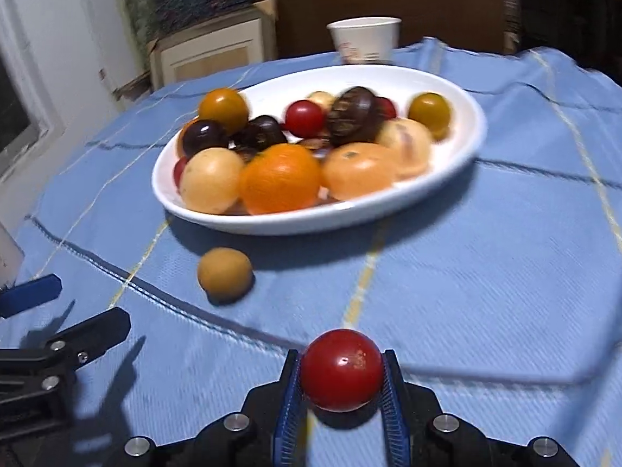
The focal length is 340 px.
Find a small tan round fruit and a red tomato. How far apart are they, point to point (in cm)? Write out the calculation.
Small tan round fruit: at (224, 274), depth: about 15.8 cm
Red tomato: at (341, 365), depth: about 10.3 cm
Offset across the image: about 6.5 cm
Depth offset = 15.8 - 10.3 = 5.5 cm
Straight-line distance = sqrt(offset across the image^2 + depth offset^2) = sqrt(6.5^2 + 5.5^2) = 8.5 cm
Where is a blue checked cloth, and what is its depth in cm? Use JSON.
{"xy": [583, 291], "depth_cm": 14.4}
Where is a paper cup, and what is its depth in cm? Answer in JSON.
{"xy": [368, 39], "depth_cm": 27.8}
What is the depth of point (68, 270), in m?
0.216
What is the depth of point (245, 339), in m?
0.156
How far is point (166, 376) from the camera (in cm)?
14.7
